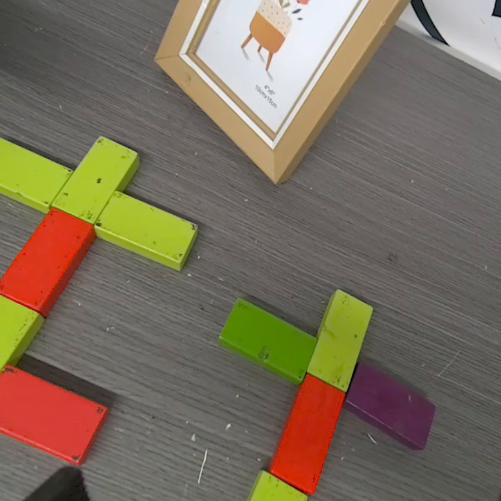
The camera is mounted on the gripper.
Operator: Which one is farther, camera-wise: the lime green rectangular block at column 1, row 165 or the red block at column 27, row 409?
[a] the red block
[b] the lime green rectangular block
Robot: [b]
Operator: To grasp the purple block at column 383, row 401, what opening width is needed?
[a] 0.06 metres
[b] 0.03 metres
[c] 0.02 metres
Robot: [b]
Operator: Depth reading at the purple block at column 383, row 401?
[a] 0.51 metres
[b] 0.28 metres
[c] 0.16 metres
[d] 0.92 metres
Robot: [b]
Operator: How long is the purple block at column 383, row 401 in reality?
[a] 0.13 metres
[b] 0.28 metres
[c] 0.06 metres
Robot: [c]
